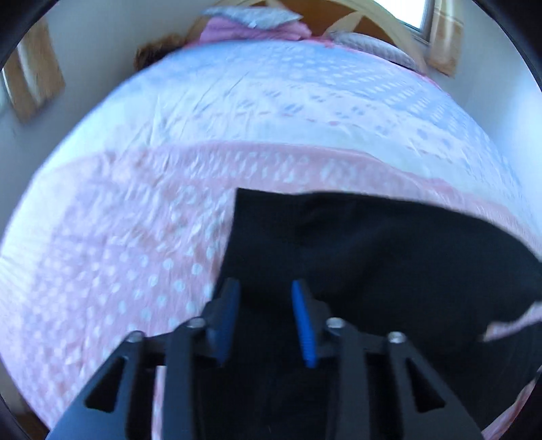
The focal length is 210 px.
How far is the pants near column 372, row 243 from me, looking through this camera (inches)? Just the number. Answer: 5.7
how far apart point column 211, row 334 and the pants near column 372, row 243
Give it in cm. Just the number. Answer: 12.9
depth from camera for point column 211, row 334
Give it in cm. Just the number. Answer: 7.1
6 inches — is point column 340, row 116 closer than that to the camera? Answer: No
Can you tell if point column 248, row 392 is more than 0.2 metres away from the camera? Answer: No
